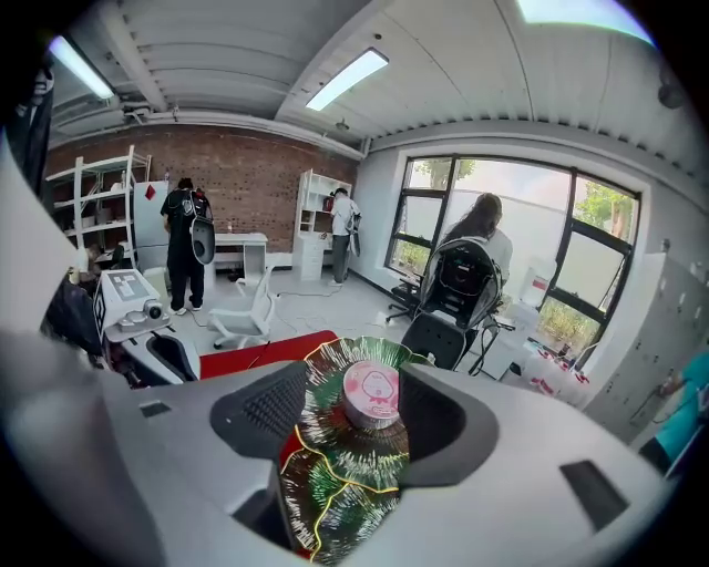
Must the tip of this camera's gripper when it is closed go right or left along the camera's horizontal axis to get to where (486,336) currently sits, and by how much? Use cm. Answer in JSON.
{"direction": "right", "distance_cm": 143.6}

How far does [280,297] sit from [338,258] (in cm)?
119.4

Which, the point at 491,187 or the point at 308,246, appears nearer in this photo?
the point at 491,187

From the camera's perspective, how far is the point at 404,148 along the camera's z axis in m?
2.455

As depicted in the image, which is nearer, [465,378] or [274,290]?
[465,378]

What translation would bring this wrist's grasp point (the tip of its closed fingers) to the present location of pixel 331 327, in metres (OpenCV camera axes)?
(-0.242, 0.497, 1.870)

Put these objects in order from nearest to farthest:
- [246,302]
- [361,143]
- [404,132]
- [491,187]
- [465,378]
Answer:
1. [465,378]
2. [246,302]
3. [491,187]
4. [404,132]
5. [361,143]

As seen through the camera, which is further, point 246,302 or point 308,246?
point 308,246

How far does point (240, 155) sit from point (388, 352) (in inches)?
138.42

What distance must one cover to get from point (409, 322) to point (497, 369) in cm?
128.6

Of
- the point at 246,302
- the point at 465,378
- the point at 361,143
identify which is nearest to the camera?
the point at 465,378

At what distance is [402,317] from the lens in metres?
2.468

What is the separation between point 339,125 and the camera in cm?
187.1

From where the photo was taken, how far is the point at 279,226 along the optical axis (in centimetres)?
305.0

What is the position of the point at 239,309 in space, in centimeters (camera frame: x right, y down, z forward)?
(-87.9, 21.7, 116.1)

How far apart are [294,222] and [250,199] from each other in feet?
3.040

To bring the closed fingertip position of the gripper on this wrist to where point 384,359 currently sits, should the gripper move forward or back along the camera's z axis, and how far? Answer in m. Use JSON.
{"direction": "forward", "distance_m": 0.099}

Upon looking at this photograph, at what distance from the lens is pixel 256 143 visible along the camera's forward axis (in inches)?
85.38

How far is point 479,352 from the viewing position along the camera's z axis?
1196 millimetres

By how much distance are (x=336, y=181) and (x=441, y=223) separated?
2148 millimetres

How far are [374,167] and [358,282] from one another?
96.07 inches

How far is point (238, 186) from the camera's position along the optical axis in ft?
7.665

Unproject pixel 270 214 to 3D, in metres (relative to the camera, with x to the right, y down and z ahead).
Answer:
(-1.536, -1.273, 2.859)

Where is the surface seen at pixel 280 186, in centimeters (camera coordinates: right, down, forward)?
(-133.6, -178.0, 275.4)

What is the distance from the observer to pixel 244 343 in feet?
4.242

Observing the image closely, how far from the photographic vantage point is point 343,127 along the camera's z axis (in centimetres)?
189.5

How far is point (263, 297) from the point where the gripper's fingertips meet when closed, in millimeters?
1411
